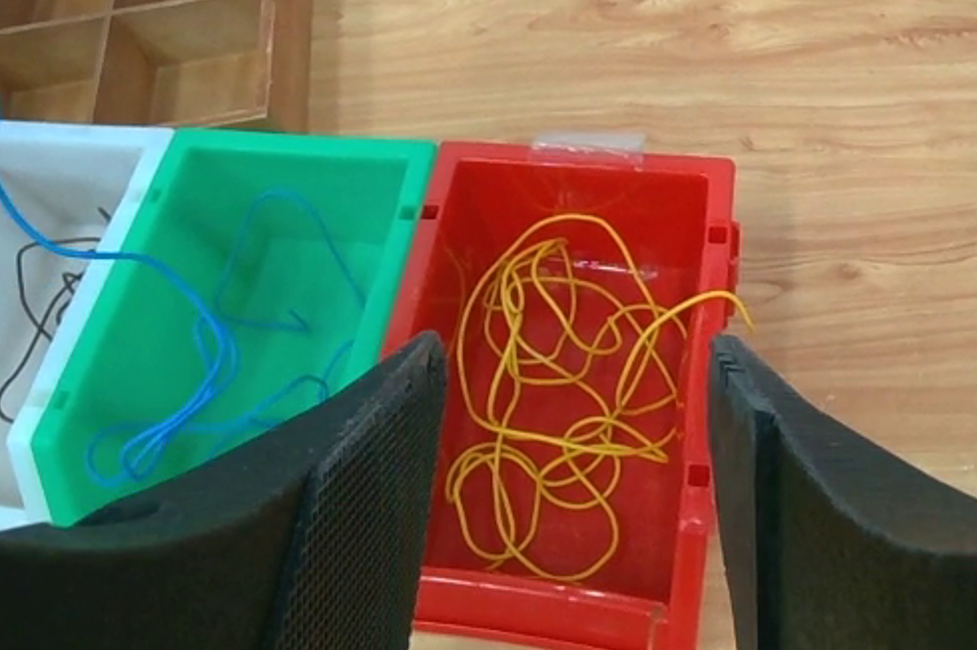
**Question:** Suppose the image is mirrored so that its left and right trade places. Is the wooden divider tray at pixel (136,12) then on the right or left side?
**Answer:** Right

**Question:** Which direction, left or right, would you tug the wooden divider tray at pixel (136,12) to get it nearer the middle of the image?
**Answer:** Right

